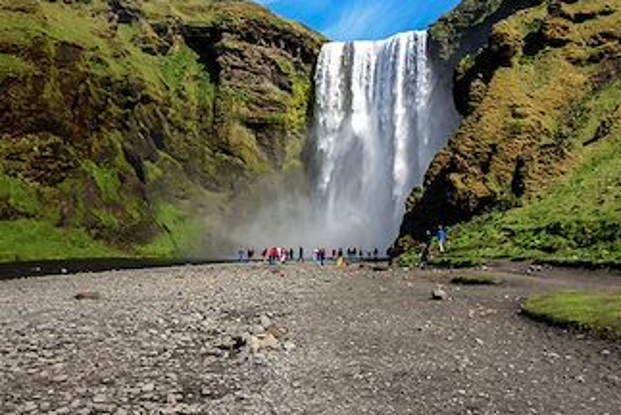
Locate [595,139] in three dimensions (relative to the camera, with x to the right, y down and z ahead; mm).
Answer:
(29148, -7020, 58398)

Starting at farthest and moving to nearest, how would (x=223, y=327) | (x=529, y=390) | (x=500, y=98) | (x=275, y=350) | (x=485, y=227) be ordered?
(x=500, y=98) → (x=485, y=227) → (x=223, y=327) → (x=275, y=350) → (x=529, y=390)

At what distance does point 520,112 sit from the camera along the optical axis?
6350 centimetres

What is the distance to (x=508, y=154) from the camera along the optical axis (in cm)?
6116

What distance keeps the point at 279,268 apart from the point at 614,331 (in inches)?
1756

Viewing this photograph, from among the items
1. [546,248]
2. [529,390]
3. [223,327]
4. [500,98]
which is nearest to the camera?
[529,390]

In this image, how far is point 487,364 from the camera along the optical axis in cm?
1707

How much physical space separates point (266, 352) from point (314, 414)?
5.82m

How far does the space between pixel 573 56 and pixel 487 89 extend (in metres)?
11.6

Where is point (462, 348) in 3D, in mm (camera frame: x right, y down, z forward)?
(4933, 4510, 19127)

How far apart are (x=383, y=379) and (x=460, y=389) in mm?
2074

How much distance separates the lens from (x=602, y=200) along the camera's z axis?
153 feet

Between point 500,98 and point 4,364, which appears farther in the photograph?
point 500,98

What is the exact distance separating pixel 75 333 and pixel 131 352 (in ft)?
13.3

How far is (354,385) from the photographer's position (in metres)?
15.4

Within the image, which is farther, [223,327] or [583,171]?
[583,171]

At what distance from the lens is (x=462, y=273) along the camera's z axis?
39452 millimetres

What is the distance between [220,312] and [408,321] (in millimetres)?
8639

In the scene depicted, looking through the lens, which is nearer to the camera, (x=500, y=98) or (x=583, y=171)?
(x=583, y=171)

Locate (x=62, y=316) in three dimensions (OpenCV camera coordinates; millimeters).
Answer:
(-10464, 4532, 25961)

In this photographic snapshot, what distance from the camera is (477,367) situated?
16.7 m

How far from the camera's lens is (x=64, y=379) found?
1539 centimetres

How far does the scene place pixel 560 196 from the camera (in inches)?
2044
